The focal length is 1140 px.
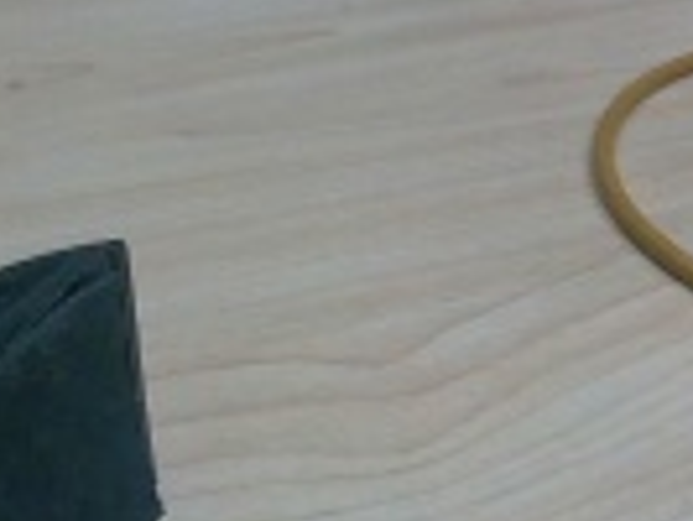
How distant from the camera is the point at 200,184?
0.289 metres

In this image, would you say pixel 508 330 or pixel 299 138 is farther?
pixel 299 138

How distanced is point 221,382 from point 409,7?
0.189m

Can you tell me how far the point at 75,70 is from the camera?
13.72 inches

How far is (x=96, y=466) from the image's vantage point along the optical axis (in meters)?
0.088

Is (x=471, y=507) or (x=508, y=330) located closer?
(x=471, y=507)

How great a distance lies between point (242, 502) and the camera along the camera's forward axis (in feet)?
0.652

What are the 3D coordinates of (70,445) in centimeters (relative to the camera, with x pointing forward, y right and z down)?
(8.4, -1.9, 1.3)

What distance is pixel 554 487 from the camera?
194mm

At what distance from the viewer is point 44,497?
81 mm

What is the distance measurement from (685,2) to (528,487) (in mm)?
233

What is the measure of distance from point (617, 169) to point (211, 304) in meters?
0.104

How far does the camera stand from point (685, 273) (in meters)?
0.239

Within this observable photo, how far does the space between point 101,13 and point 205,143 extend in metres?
0.100

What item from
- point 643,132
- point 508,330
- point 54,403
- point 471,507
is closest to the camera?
point 54,403

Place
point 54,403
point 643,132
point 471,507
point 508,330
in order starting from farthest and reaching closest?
point 643,132 > point 508,330 > point 471,507 > point 54,403

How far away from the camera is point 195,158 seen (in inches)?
11.77

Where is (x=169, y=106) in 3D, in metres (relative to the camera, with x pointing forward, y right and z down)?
(0.324, -0.046, -0.042)

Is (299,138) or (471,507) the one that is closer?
(471,507)

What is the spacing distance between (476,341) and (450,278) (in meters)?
0.023

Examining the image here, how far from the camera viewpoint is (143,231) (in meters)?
0.273

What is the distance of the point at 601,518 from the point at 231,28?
228 millimetres

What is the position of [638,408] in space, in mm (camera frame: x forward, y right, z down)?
(208, 55, 28)
